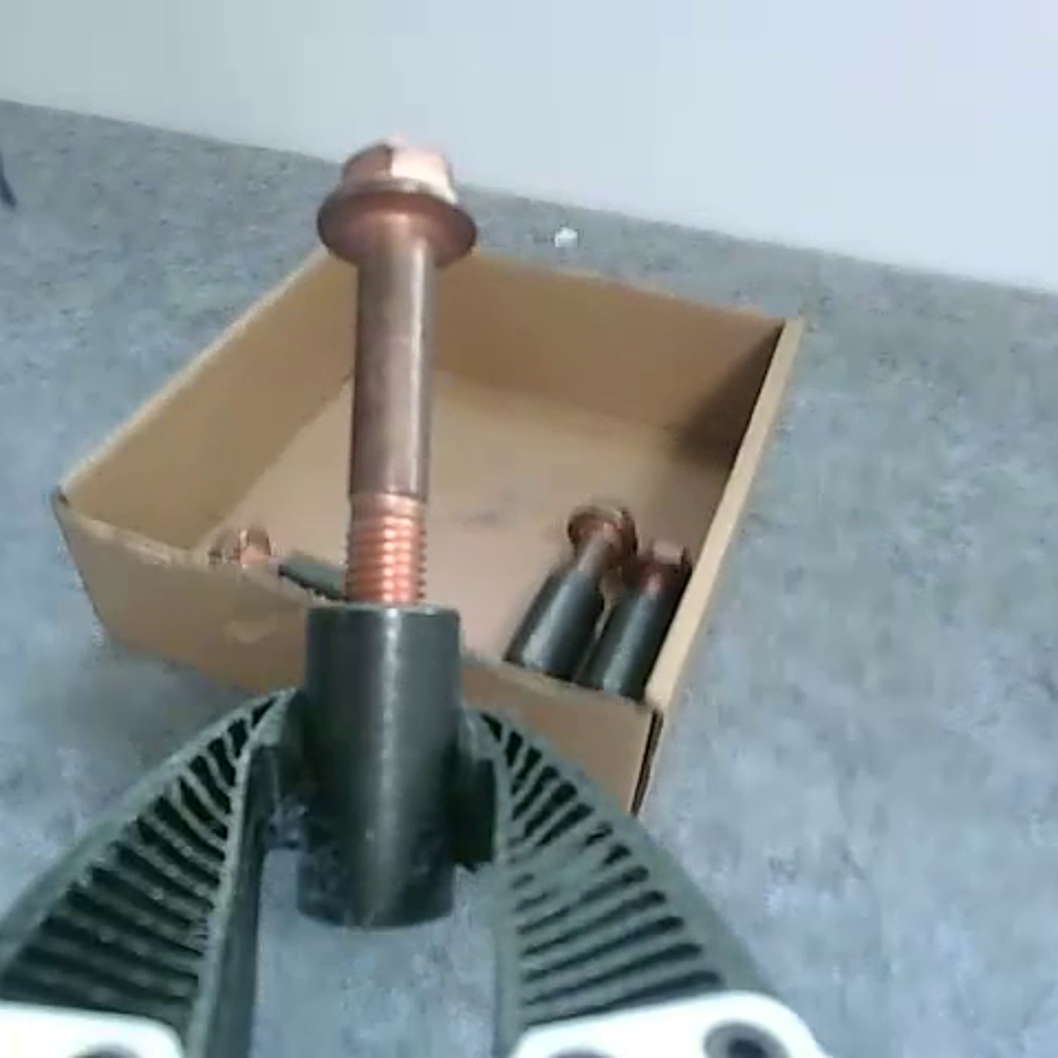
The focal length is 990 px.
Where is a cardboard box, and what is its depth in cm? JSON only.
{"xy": [583, 386], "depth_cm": 34.0}
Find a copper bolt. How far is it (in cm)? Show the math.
Location: (393, 219)
Endpoints: (396, 144), (396, 602)
Size in the image = 602 − 144 = 458 px
Actual size ≈ 5.6 cm
Depth = focal length × actual size / size in the image = 990 × 5.6 / 458 = 12.1 cm
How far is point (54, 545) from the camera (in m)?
0.306
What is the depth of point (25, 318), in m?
0.406
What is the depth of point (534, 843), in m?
0.098
